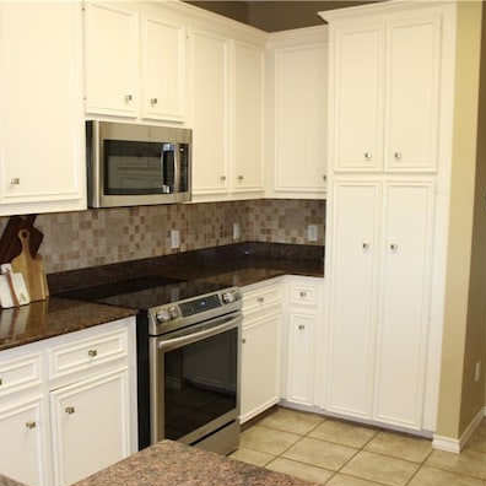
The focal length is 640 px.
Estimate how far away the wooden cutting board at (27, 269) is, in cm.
312.5
